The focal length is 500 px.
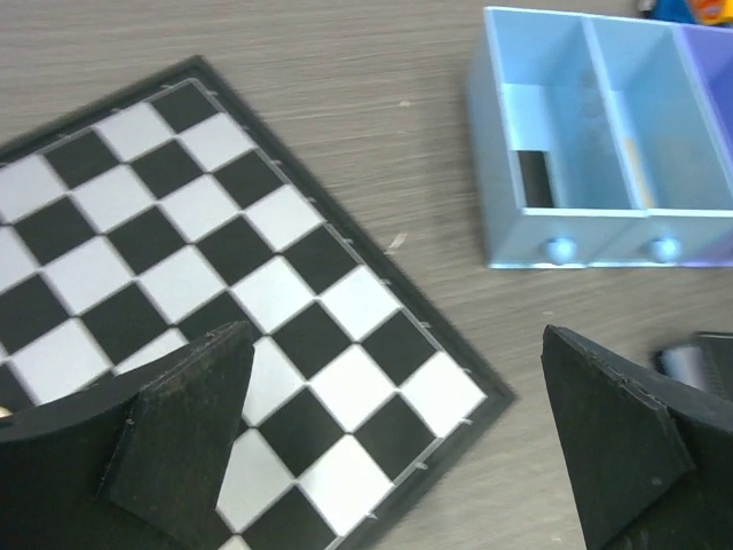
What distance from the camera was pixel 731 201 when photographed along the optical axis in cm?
29.3

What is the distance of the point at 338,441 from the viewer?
263 mm

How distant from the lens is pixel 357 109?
0.377 meters

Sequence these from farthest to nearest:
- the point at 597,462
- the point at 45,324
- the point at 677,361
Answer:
the point at 677,361 > the point at 45,324 > the point at 597,462

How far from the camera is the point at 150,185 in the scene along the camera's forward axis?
0.313 m

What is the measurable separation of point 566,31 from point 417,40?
123 millimetres

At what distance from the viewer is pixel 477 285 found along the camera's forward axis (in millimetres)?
329

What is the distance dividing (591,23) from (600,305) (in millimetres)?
202

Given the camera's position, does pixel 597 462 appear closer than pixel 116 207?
Yes

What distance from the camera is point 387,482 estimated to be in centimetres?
25.7

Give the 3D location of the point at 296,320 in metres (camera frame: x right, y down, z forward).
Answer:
(-0.040, 0.026, 0.287)

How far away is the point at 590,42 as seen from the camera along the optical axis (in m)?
0.328

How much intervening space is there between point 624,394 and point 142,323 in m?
0.253

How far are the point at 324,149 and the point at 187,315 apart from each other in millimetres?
153

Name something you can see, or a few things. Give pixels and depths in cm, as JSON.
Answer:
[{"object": "chessboard", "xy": [92, 264], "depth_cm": 28.9}]

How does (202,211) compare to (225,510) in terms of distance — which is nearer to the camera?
(225,510)

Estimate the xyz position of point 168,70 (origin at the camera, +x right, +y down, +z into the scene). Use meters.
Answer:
(-0.135, -0.141, 0.351)

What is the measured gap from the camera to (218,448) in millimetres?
125
